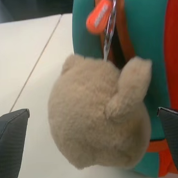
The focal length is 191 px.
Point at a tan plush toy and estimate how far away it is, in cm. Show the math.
Pixel: (98, 114)
Edge pixels: (98, 165), (100, 59)
Span in the image = √((100 - 98)² + (165 - 59)²) = 106 px
Actual span ≈ 6.2 cm
Distance from the camera = focal length · actual span / span in the image = 191 · 6.2 / 106 = 11.2 cm
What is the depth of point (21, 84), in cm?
42.4
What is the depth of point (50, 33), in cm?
57.3
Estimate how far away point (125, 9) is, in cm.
10.5
